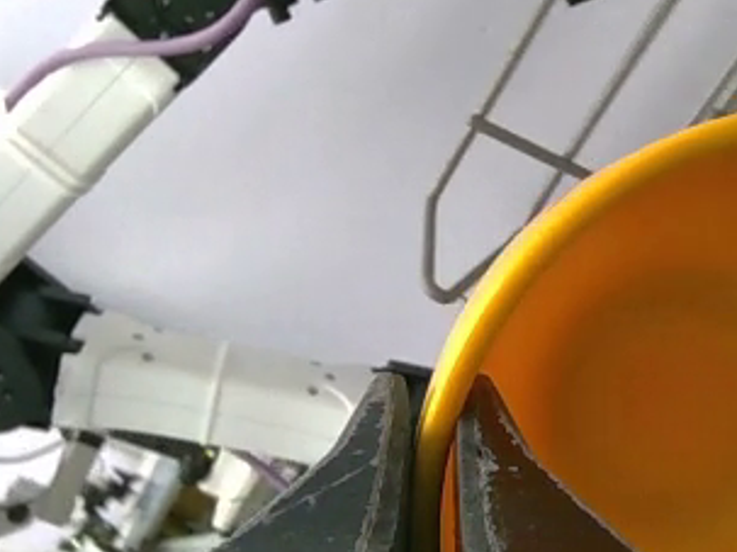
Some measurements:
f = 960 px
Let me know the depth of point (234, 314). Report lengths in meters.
0.981 m

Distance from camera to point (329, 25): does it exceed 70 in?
no

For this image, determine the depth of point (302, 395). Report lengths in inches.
23.4 in

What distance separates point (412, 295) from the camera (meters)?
0.948 m

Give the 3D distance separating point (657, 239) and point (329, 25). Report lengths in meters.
0.687 m

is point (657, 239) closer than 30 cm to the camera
yes

